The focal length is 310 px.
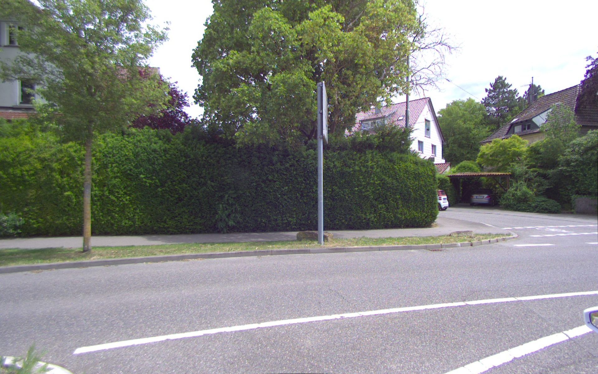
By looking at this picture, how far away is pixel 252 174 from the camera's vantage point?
11.8 meters

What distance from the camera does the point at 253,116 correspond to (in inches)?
395

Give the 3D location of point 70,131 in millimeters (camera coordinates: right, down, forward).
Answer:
(-5337, -1280, 7088)

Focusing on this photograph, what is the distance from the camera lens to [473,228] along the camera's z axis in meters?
12.9

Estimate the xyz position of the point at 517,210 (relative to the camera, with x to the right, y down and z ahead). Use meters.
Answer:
(15.16, 1.42, 21.50)

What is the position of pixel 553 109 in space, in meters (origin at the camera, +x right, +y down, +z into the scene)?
(19.97, -6.07, 24.31)

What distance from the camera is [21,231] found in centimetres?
1043

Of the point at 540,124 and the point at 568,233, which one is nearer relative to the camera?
the point at 568,233

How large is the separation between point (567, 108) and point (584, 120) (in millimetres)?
1919

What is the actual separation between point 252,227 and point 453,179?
77.1 ft

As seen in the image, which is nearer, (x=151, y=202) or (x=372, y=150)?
(x=151, y=202)

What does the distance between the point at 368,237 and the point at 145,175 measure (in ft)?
26.8

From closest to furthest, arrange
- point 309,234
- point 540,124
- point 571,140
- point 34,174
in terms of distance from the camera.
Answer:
point 309,234, point 34,174, point 571,140, point 540,124

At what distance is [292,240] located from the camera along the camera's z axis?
9260mm

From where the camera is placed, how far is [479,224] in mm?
14324

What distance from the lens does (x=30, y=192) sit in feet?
34.0

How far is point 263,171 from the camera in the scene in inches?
472

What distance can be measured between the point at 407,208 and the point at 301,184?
16.0 ft

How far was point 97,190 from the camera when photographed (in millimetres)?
10745

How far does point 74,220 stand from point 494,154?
29.4m

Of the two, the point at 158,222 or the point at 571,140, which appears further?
the point at 571,140

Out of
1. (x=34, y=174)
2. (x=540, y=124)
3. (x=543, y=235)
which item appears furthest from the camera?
(x=540, y=124)

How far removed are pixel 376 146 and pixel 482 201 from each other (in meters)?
17.0
